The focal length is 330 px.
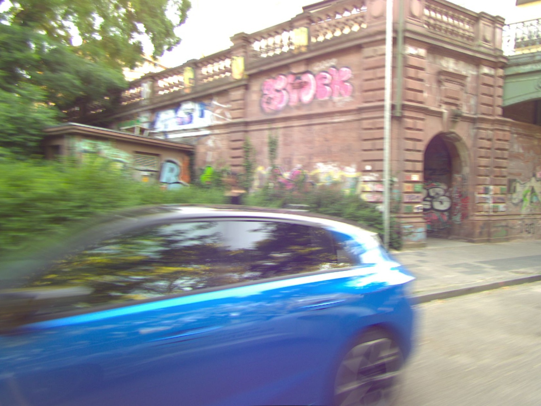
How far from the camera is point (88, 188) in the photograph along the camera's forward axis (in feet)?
21.5

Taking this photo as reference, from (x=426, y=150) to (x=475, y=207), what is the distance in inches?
109

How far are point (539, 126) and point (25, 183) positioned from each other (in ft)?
54.2

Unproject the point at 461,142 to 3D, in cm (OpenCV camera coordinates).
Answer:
(665, -202, 1119)

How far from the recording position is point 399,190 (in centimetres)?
997

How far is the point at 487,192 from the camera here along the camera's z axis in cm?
1154

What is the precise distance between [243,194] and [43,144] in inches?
375

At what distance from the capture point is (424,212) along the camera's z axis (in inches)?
504

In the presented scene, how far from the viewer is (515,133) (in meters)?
12.1

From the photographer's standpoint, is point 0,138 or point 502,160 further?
point 502,160

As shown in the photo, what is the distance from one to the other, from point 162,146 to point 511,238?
1375cm

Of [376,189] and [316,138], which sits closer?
[376,189]

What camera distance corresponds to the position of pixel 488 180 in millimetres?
11530

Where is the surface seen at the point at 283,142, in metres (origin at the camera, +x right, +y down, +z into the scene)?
(0.47, -2.08, 11.94)

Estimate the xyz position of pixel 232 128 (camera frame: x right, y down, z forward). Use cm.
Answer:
(-142, -274, 1288)

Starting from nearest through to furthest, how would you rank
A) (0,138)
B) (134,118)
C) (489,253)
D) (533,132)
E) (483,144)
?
(489,253) → (0,138) → (483,144) → (533,132) → (134,118)

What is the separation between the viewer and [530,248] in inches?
400

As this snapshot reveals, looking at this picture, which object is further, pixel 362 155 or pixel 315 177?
pixel 315 177

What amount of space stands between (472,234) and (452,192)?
1654mm

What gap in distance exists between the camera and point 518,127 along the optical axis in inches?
480

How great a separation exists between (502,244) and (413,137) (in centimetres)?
476

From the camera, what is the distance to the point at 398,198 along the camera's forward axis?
996 cm

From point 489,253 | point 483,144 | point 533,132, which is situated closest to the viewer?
point 489,253
